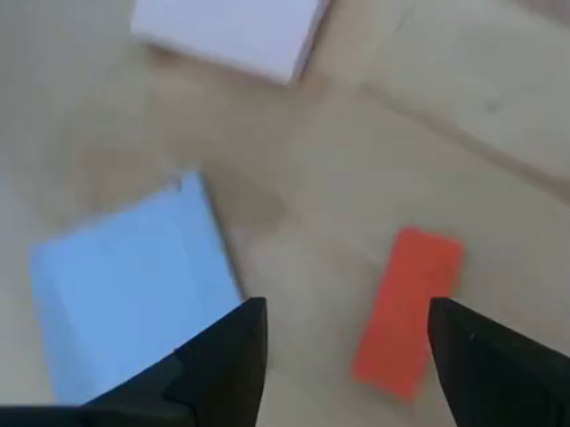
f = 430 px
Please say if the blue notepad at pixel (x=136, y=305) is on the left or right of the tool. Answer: Left for the blue notepad at pixel (x=136, y=305).
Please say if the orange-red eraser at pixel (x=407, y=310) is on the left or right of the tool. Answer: Right for the orange-red eraser at pixel (x=407, y=310).
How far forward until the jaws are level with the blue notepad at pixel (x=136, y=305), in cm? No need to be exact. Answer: Approximately 4 centimeters.
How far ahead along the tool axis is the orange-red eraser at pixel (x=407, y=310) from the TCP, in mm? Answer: Close to 16 millimeters.
